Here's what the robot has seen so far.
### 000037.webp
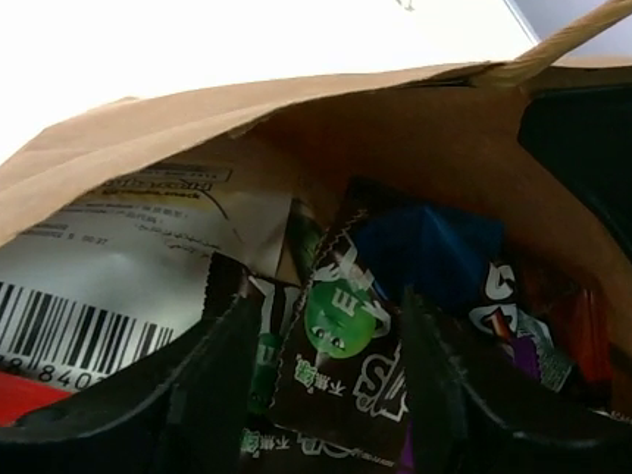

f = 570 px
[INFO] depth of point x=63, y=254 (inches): 5.5
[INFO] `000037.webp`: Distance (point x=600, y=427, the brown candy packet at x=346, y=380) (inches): 3.4
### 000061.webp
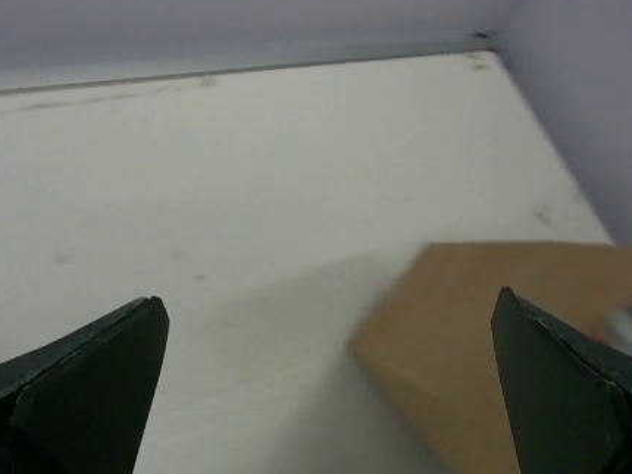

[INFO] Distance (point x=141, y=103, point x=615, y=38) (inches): 23.2
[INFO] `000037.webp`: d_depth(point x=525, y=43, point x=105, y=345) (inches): 15.3
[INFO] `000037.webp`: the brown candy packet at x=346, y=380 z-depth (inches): 5.7
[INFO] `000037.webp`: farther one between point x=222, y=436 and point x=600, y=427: point x=222, y=436
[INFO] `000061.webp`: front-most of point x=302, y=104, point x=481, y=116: point x=302, y=104
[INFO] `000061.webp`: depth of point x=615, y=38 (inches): 28.2
